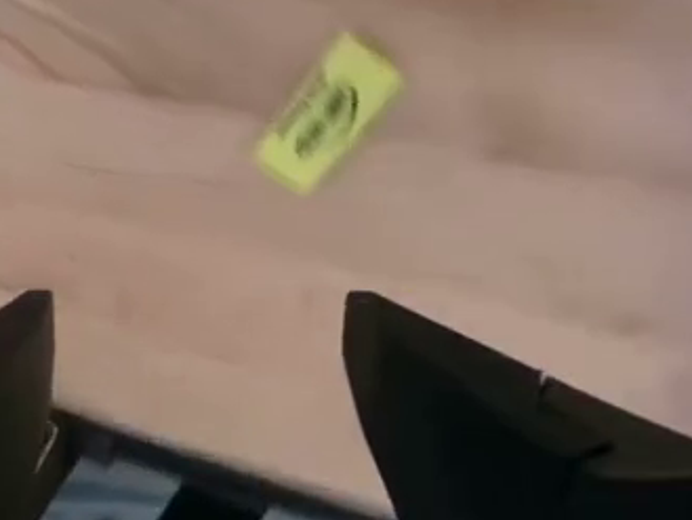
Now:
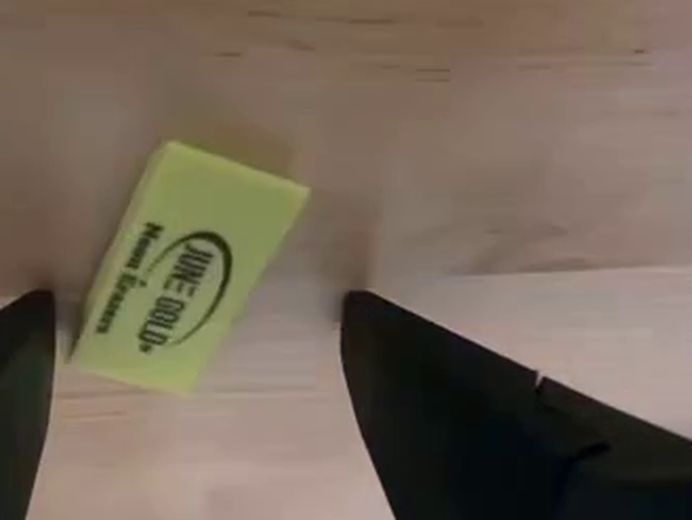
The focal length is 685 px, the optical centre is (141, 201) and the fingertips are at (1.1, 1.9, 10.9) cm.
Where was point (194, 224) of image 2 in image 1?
[344, 81]
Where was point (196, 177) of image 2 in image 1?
[353, 56]
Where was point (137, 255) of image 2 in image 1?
[312, 91]
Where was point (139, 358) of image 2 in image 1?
[292, 157]
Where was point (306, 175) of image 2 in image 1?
[405, 69]
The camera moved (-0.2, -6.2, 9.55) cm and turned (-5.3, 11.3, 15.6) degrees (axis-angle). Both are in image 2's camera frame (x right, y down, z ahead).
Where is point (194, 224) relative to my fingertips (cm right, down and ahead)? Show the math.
Same point in image 1: (344, 81)
Lens distortion: small
With the camera's turn undone = (344, 81) rotated by (5.3, -11.3, -15.6) degrees = (161, -12)
Disparity in y = -12 - 224 = -236 px
Pixels from centre = -12 - 201 = -213 px
Depth = (focal length * move down - pixels from centre * move ahead) / disparity = (685 * (-6.2) - (-213) * 9.55) / (-236) = (-4247 - (-2034.15)) / (-236) = -2212.85 / (-236) = 9.4 cm
Right of the camera = (x - centre x) * depth / focal length = (194 - 141) * 9.4 / 685 = 0.7 cm
Down from the camera = (y - centre y) * depth / focal length = (224 - 201) * 9.4 / 685 = 0.3 cm
Offset = (right, down, depth) - fingertips = (0.7, 0.3, 9.4) - (1.1, 1.9, 10.9) = (-0.4, -1.6, -1.5) cm
Between the fingers? no
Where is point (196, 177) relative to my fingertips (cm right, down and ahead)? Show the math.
Same point in image 1: (353, 56)
Lens distortion: small
With the camera's turn undone = (353, 56) rotated by (5.3, -11.3, -15.6) degrees = (163, -39)
Disparity in y = -39 - 177 = -216 px
Pixels from centre = -39 - 201 = -240 px
Depth = (focal length * move down - pixels from centre * move ahead) / disparity = (685 * (-6.2) - (-240) * 9.55) / (-216) = (-4247 - (-2292)) / (-216) = -1955 / (-216) = 9.1 cm
Right of the camera = (x - centre x) * depth / focal length = (196 - 141) * 9.1 / 685 = 0.7 cm
Down from the camera = (y - centre y) * depth / focal length = (177 - 201) * 9.1 / 685 = -0.3 cm
Offset = (right, down, depth) - fingertips = (0.7, -0.3, 9.1) - (1.1, 1.9, 10.9) = (-0.4, -2.2, -1.8) cm
Between the fingers? no
